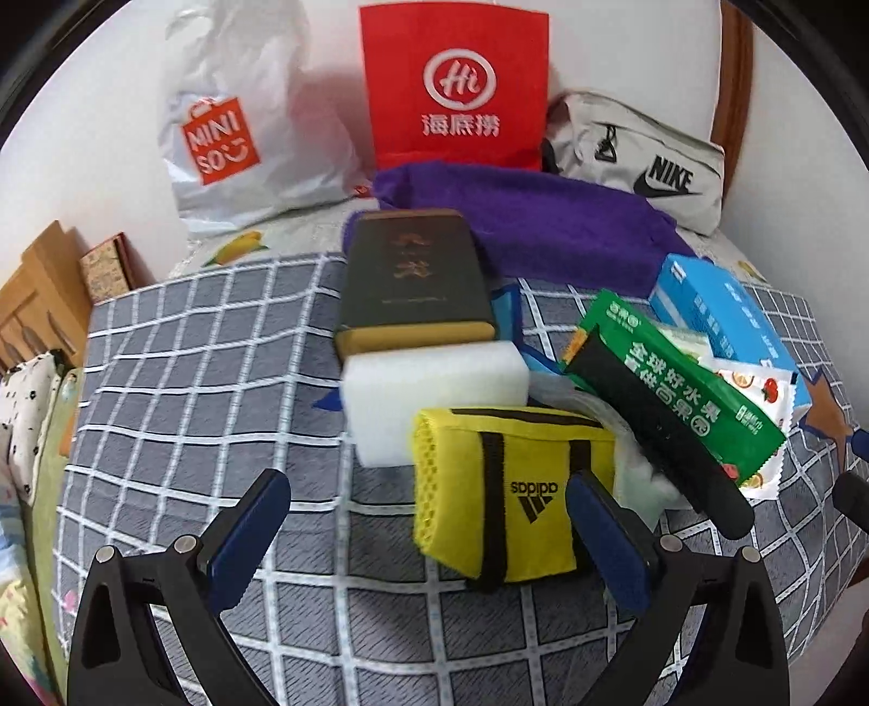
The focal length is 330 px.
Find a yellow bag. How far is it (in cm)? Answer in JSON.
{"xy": [493, 469], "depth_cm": 12.2}
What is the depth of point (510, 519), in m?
0.118
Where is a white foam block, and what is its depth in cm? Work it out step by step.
Location: (384, 388)
Opposite edges: (345, 413), (526, 395)
Size in pixels = √((526 − 345)² + (413 − 395)²) = 182 px
Real size ≈ 8.0 cm
Distance from the camera = focal length × real size / size in pixels = 330 × 8.0 / 182 = 14.5 cm
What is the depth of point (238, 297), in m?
0.241
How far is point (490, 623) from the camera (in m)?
0.118
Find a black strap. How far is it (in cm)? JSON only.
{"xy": [493, 572], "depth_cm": 10.6}
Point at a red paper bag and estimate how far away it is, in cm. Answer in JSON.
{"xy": [463, 96], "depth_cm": 29.8}
